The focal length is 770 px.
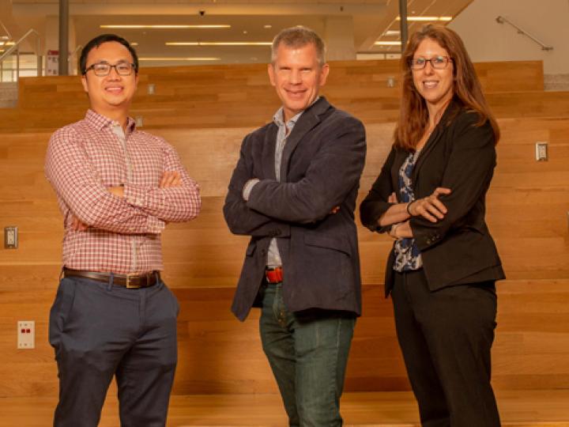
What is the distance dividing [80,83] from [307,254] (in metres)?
4.82

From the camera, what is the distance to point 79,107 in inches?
229

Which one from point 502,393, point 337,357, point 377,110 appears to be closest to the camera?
point 337,357

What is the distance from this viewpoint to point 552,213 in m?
3.27

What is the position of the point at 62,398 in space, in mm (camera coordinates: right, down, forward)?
(-521, 432, 1798)

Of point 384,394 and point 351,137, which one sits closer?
point 351,137

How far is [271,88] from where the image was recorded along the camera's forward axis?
240 inches

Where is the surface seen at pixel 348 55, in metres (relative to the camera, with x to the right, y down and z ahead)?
(1.00, -2.45, 11.91)

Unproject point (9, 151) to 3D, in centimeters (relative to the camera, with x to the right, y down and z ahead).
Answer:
(-124, -28, 346)

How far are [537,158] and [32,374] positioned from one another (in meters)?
2.30

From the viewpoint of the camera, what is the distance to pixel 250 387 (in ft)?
9.98

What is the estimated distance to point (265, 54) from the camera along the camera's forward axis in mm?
15711

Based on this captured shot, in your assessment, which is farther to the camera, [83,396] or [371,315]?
[371,315]

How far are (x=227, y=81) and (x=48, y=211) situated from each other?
3202mm

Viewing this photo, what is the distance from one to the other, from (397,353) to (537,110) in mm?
2642

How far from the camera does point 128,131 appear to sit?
2.00 meters

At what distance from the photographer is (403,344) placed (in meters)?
1.99

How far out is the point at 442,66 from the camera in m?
1.93

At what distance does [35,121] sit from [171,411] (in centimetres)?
349

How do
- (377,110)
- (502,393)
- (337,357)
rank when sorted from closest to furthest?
(337,357)
(502,393)
(377,110)

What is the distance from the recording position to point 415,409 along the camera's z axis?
2.75 m

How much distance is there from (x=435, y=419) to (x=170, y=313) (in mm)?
741

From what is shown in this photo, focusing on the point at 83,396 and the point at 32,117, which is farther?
the point at 32,117
